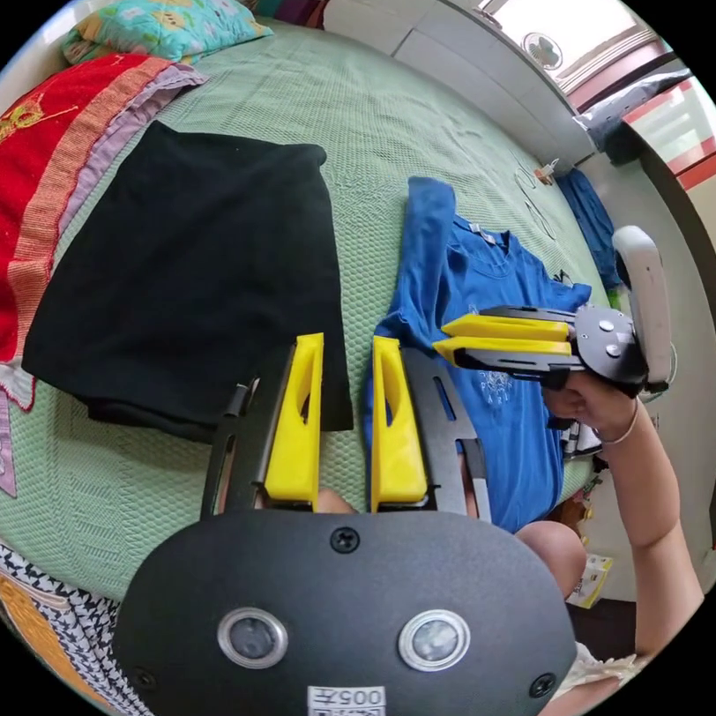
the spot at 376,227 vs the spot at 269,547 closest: the spot at 269,547
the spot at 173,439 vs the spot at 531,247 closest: the spot at 173,439
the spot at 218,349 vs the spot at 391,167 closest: the spot at 218,349
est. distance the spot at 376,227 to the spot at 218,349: 10.6 inches
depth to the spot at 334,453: 10.3 inches
